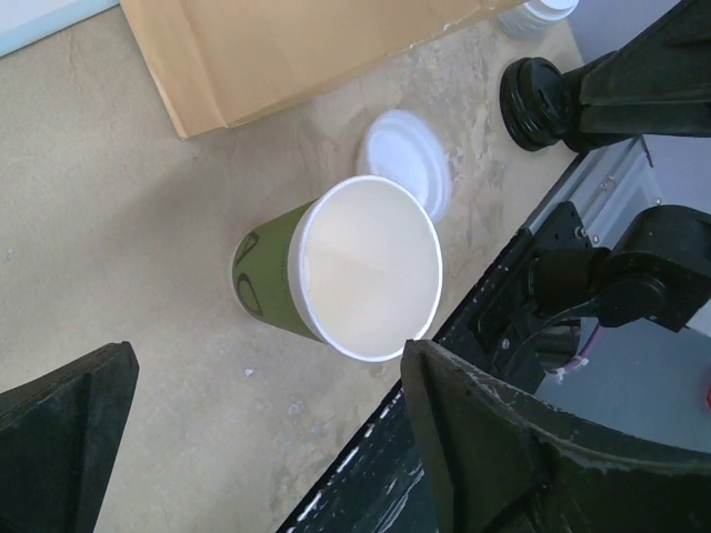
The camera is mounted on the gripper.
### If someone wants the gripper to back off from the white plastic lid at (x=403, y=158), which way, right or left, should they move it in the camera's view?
Left.

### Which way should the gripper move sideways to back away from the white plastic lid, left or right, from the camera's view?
Left.

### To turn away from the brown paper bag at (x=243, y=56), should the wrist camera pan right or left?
Right.

